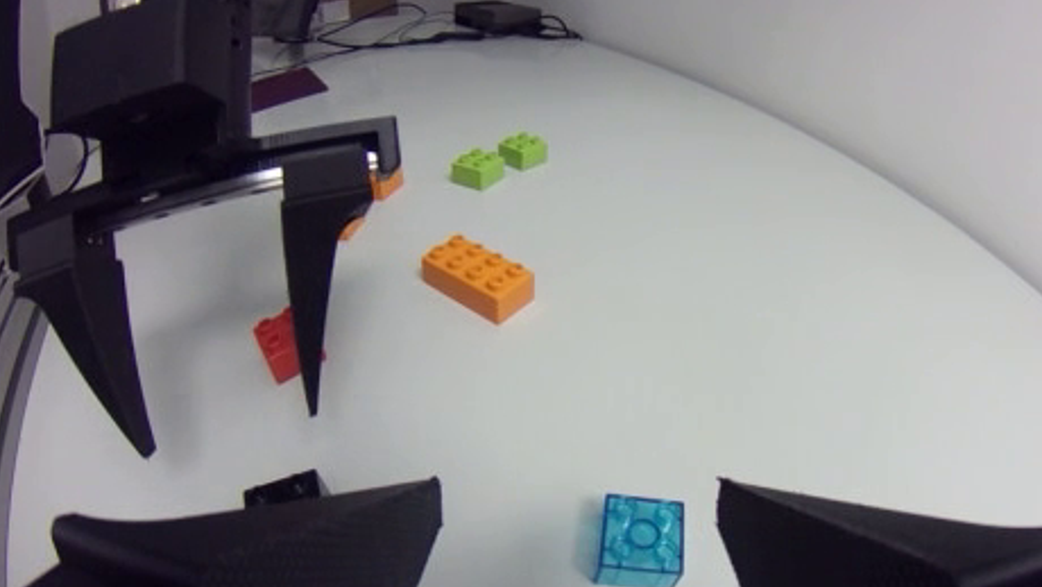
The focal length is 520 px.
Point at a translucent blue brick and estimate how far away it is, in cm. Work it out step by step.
Pixel: (644, 540)
Endpoints: (598, 538), (682, 547)
Span in the image = sqrt((682 - 598)**2 + (547 - 538)**2) = 84 px
Real span ~ 3.1 cm
Distance from the camera = focal length * real span / span in the image = 520 * 3.1 / 84 = 19.2 cm
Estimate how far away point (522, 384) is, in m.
0.255
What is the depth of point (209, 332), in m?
0.259
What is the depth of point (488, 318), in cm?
28.4
